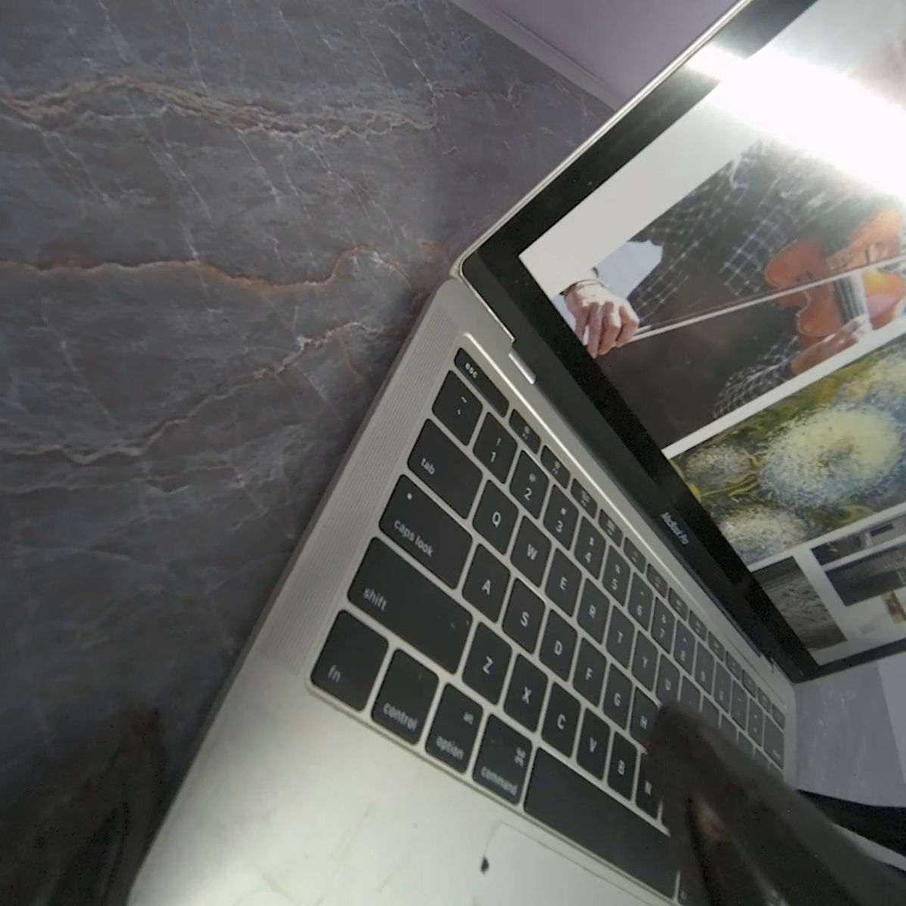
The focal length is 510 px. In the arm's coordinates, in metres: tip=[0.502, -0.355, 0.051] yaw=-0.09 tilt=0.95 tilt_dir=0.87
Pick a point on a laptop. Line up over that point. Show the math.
Laptop: pixel (330, 807)
Spot straight below the gripper: (324, 711)
Offset right in the image ≈ 0.002 m
Offset up in the image ≈ -0.018 m
Image right, in the arm's axes = (cos(yaw), sin(yaw)) = (cos(-0.09), sin(-0.09)) = (0.996, -0.090)
Image up, in the arm's axes = (-sin(yaw), cos(yaw)) = (0.090, 0.996)
Move = offset right × image right + offset up × image up = 0.002 × (0.996, -0.090) + (-0.018) × (0.090, 0.996) = (0.000, -0.018) m
New position = tip + move = (0.502, -0.355) + (0.000, -0.018) = (0.502, -0.373) m
Distance to move = √(0.000² + (-0.018)²) = 0.018 m
Already lined up (within 0.02 m)? 0.018 < 0.02, so yes
